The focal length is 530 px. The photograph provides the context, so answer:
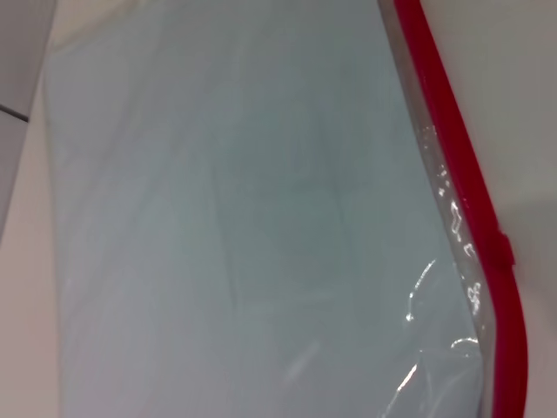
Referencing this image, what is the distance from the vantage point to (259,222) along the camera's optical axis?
9.39 inches

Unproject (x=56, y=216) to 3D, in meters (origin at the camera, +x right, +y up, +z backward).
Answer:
(-0.125, -0.003, -0.309)

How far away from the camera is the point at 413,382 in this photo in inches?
7.47

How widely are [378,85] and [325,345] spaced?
0.11 m

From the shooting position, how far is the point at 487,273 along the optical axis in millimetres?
188

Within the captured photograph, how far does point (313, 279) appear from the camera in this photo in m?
0.22

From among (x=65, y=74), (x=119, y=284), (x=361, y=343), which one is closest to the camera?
(x=361, y=343)

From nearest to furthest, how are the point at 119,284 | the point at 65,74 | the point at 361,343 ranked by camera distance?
1. the point at 361,343
2. the point at 119,284
3. the point at 65,74

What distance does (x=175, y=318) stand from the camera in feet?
0.81

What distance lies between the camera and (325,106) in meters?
0.24

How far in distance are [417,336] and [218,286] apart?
3.60 inches

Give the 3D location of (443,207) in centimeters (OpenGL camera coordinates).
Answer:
(6.4, 0.1, -20.1)

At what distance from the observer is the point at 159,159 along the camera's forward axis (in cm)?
27.9

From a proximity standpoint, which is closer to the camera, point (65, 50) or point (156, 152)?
point (156, 152)

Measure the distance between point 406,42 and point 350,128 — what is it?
0.141ft

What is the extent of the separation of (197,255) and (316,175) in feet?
0.23

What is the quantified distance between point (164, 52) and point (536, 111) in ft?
0.64

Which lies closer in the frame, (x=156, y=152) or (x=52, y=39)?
(x=156, y=152)

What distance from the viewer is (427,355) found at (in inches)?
7.47

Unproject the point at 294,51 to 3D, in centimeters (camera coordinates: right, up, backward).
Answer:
(1.0, 7.6, -25.4)

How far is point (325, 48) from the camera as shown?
246 mm

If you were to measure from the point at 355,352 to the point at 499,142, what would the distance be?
95mm

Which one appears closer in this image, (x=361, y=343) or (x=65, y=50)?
(x=361, y=343)
